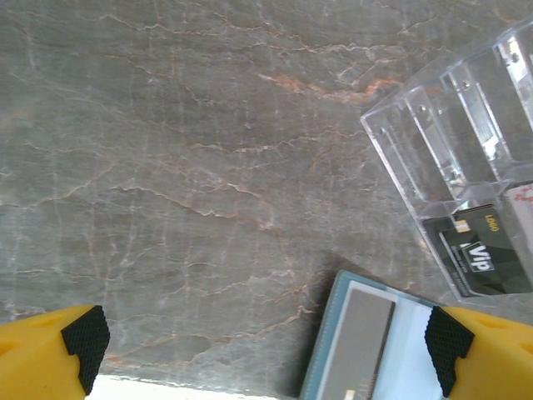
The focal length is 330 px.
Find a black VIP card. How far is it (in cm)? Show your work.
Location: (470, 241)
Endpoints: (448, 270), (510, 241)
Apparent size = sqrt((510 - 448)^2 + (270 - 241)^2) = 68 px
Actual size ≈ 5.5 cm
Distance from the camera = focal length * actual size / apparent size = 330 * 5.5 / 68 = 26.7 cm
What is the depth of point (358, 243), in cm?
25.6
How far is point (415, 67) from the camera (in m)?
0.282
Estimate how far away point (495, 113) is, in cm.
23.6
